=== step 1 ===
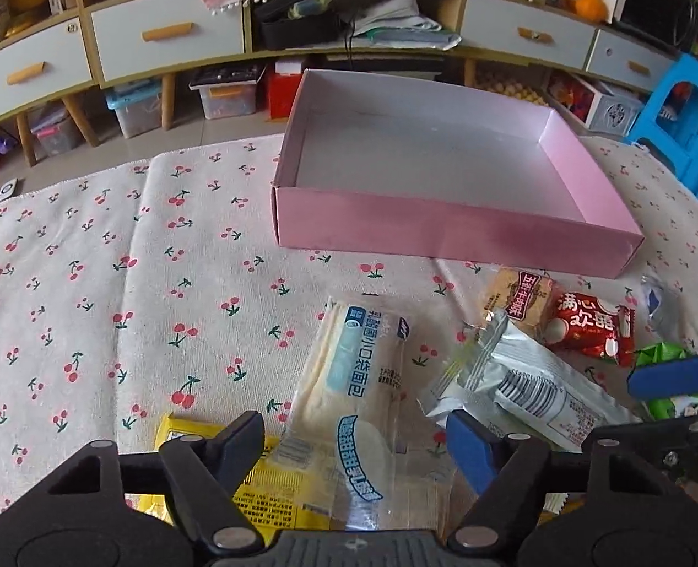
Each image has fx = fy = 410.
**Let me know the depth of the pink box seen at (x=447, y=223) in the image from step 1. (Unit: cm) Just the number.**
23.6

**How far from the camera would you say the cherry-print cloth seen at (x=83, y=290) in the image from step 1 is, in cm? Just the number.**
22.6

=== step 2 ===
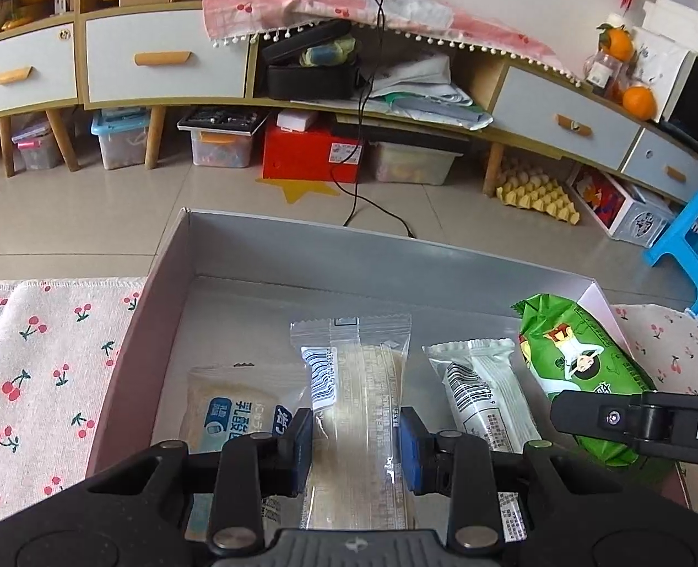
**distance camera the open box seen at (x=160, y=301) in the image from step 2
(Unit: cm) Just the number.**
16.3

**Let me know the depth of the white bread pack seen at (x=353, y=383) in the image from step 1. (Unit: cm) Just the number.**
16.7

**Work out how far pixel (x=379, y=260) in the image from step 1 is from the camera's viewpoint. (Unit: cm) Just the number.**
25.2

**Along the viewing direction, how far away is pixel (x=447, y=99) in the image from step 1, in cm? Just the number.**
35.9

